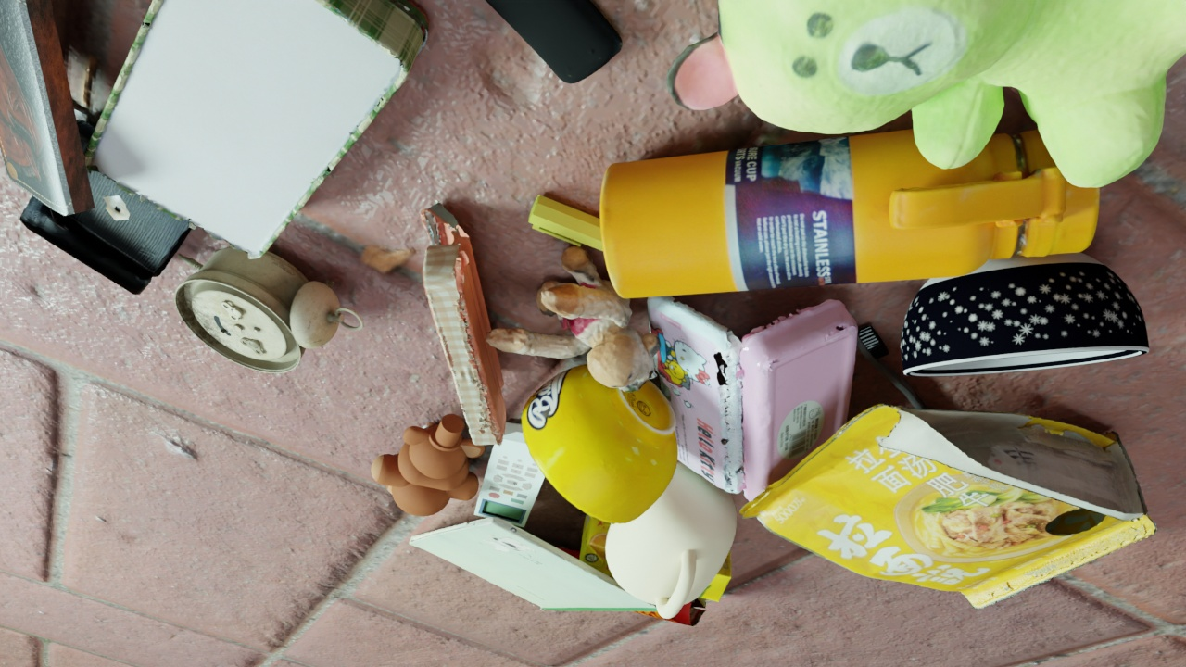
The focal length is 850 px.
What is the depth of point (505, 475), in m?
0.740
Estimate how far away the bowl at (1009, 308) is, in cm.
46.9
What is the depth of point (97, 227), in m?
0.548
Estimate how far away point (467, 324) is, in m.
0.550
